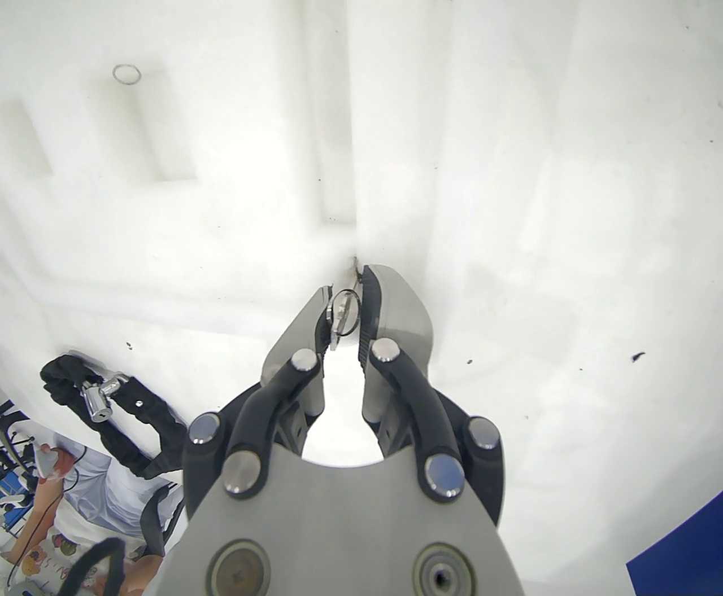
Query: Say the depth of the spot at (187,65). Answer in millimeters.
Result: 133 millimeters.
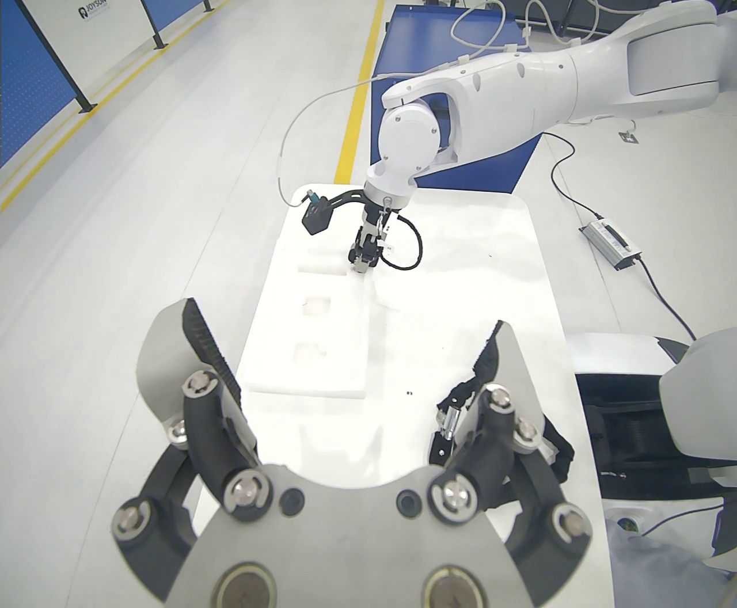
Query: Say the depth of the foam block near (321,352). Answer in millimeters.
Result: 475 millimeters.
